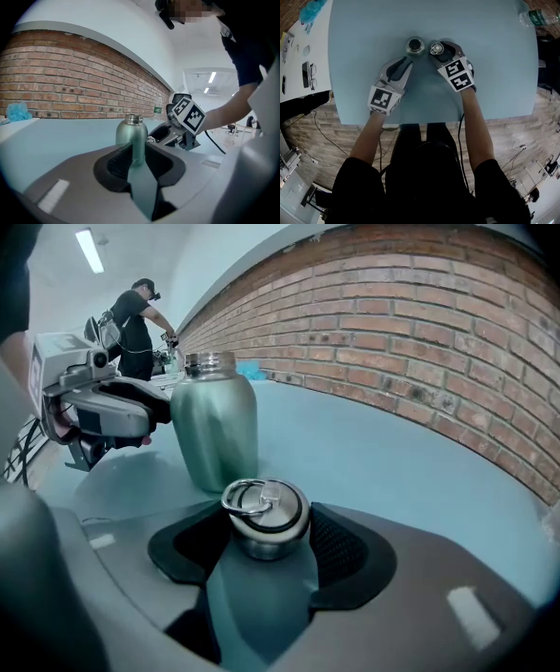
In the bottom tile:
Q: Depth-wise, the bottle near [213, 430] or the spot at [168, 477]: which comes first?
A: the bottle near [213, 430]
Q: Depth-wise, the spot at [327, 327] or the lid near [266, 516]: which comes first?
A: the lid near [266, 516]
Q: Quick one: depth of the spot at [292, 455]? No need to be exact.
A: about 19 centimetres
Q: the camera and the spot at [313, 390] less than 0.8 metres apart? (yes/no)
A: yes
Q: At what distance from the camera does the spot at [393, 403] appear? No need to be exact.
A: about 36 centimetres
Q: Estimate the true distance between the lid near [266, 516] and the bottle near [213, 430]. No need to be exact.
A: about 6 centimetres
